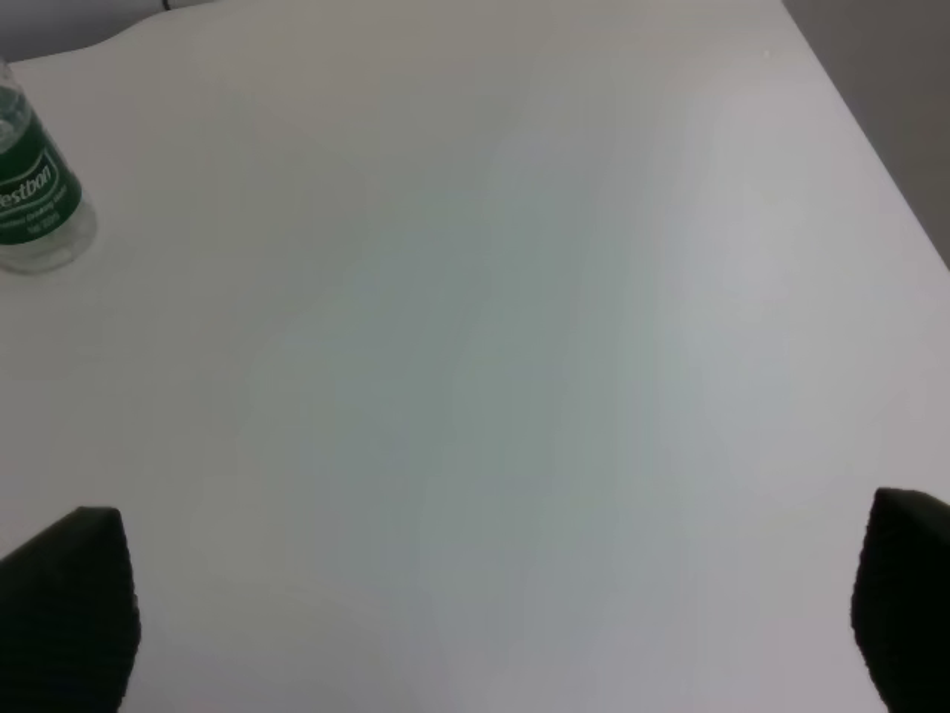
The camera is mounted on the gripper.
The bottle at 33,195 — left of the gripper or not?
Yes.
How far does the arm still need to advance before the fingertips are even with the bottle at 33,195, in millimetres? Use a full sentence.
The approach-axis offset between the TCP and the bottle at 33,195 is 281 millimetres.
